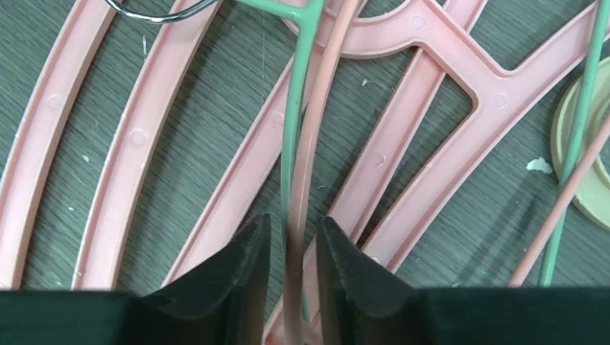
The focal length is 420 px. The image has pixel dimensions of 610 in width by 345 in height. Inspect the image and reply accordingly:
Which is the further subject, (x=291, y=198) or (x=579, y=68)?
(x=579, y=68)

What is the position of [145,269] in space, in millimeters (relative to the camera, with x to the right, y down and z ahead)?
(-69, 42, 177)

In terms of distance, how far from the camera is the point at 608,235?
0.570 feet

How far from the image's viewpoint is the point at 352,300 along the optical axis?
73 millimetres

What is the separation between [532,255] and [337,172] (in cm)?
8.5

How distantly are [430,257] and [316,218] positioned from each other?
50mm

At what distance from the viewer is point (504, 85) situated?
0.17m

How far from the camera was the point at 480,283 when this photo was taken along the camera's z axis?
17.3 centimetres

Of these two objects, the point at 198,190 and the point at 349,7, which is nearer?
the point at 349,7

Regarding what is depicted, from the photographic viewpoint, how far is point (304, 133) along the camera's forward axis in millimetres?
145

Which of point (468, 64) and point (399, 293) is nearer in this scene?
point (399, 293)

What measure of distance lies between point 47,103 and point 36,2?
0.05 metres

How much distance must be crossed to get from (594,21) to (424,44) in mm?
70

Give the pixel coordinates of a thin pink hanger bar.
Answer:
(324, 85)

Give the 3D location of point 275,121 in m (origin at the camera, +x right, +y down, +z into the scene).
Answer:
(-0.012, -0.021, 0.174)

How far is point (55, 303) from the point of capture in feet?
0.11

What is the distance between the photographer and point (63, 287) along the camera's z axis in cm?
17.6

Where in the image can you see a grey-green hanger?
[294, 104]

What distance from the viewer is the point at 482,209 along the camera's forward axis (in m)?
0.18
